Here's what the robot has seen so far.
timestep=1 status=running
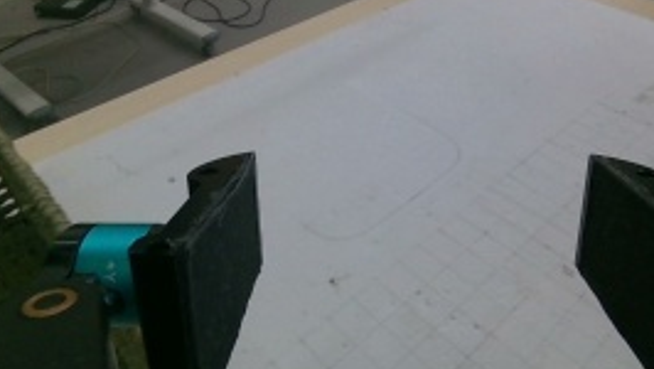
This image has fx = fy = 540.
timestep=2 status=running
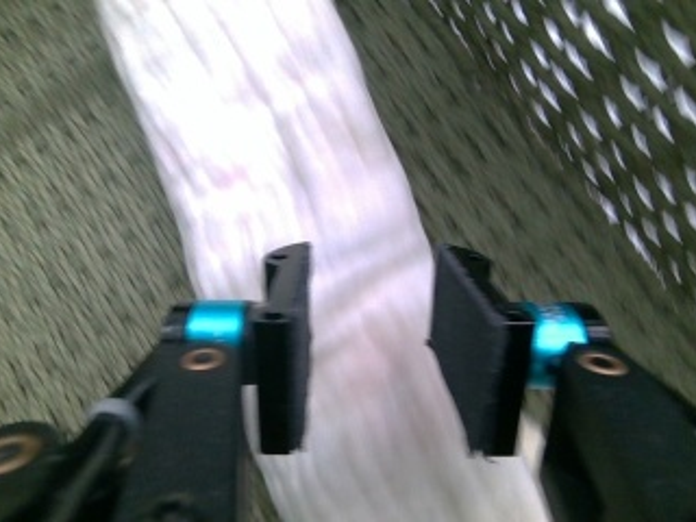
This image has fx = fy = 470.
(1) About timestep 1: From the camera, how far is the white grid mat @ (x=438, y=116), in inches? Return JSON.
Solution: {"estimate_in": 17.6}
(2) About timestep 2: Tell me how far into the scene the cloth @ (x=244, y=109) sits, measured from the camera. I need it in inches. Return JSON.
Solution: {"estimate_in": 6.8}
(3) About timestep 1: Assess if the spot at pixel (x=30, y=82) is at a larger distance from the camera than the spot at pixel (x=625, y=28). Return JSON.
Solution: {"estimate": true}
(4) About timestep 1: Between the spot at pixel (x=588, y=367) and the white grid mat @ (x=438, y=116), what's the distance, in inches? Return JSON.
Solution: {"estimate_in": 9.2}
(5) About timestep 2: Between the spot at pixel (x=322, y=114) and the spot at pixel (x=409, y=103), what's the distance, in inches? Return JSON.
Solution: {"estimate_in": 1.3}
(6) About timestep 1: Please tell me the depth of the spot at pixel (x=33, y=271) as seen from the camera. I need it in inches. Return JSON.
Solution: {"estimate_in": 13.4}
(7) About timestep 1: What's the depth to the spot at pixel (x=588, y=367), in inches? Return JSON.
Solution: {"estimate_in": 10.9}
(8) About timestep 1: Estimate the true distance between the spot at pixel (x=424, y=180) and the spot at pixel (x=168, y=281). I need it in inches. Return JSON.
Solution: {"estimate_in": 13.1}
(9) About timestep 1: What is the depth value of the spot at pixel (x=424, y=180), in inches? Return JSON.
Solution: {"estimate_in": 15.4}
